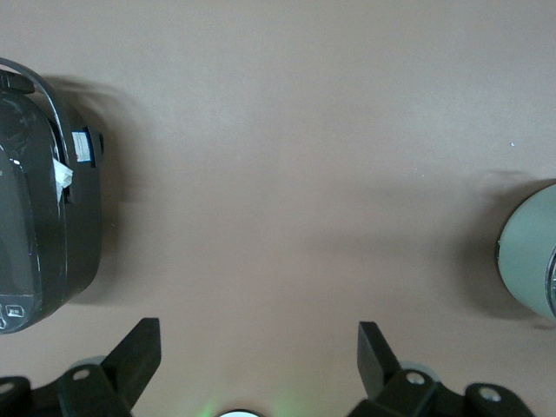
The big black cooker seen at 35,235 or the spot at 235,400, farther from camera? Use a full sentence. -> Out of the big black cooker seen at 35,235 and the spot at 235,400, the one further from the camera is the spot at 235,400.
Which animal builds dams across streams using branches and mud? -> The beaver
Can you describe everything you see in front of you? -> I'm looking at a plain, pale surface with a glossy black appliance with a handle partly in view on the left. A pale green rounded object is cut off by the right edge. My two black gripper fingers are open at the bottom, with part of a round, bright white thing between them.
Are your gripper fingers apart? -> Yes, they are spread apart.
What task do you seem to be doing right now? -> I can't tell for sure, but my gripper is open and empty, perhaps before reaching for something.
